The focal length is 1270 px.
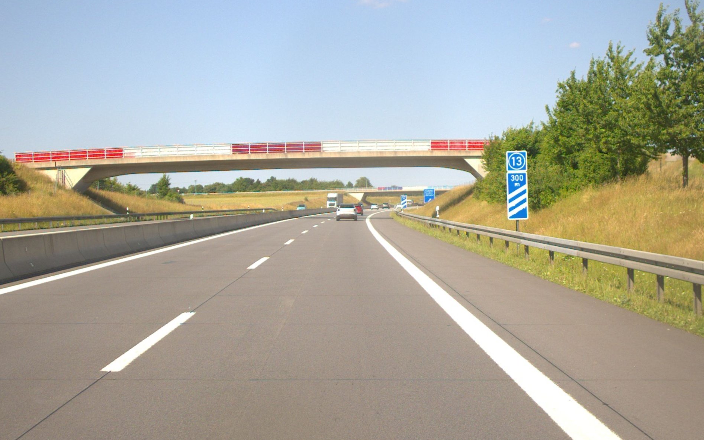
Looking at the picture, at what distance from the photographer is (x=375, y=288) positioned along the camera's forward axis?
22.2 meters

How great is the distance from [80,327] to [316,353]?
3763 mm

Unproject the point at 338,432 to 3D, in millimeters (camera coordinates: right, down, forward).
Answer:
(-86, 1388, 8396)

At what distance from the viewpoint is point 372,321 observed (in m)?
16.2

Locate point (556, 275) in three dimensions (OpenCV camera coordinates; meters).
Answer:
(4.16, 1.12, 25.94)

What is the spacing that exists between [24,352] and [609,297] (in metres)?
10.5

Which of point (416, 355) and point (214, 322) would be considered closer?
point (416, 355)

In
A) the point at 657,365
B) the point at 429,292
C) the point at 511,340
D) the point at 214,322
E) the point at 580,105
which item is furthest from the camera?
the point at 580,105

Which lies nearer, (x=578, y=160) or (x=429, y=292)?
(x=429, y=292)

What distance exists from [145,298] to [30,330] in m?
4.79

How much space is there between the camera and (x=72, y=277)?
82.2 feet

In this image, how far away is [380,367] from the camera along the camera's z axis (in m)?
11.7

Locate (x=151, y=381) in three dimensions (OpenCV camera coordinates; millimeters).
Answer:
(-1684, 1350, 10694)

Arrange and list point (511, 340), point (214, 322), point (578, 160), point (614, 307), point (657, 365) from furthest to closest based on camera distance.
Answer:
point (578, 160) → point (614, 307) → point (214, 322) → point (511, 340) → point (657, 365)

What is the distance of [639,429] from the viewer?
834cm

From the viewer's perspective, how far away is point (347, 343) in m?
13.6

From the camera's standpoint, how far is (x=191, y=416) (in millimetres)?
8927

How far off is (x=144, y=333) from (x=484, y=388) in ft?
17.5

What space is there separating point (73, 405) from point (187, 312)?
7.72 metres

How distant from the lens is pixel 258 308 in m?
18.1

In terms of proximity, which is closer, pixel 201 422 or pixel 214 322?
pixel 201 422

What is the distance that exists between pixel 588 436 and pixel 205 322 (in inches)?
316

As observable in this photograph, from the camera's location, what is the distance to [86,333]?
1431 centimetres
